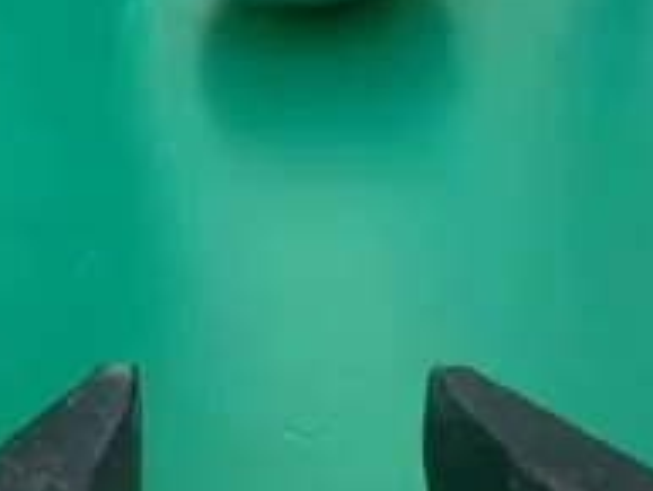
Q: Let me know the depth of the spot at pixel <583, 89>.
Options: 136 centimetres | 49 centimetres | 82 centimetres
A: 49 centimetres
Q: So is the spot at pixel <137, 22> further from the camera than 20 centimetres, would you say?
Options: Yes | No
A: Yes
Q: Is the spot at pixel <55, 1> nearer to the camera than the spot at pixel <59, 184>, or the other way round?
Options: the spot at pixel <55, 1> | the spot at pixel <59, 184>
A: the spot at pixel <59, 184>
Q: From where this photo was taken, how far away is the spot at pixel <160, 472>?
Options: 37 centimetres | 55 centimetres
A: 37 centimetres
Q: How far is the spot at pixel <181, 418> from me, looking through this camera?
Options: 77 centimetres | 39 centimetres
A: 39 centimetres
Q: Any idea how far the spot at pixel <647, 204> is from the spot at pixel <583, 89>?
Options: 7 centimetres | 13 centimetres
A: 7 centimetres
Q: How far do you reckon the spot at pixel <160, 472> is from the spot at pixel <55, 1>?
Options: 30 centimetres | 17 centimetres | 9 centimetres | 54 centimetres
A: 30 centimetres
